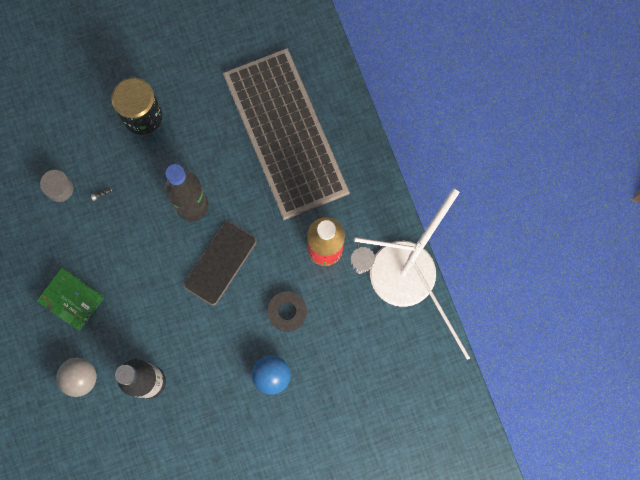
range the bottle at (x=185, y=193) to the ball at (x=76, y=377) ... 1.2 feet
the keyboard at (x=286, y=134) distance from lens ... 6.0 feet
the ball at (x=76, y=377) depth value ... 5.5 feet
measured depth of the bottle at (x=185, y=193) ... 5.4 feet
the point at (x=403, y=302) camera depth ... 5.8 feet
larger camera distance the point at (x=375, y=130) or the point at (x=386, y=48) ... the point at (x=386, y=48)
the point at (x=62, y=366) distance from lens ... 5.6 feet
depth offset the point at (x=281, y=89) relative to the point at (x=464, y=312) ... -2.9 feet
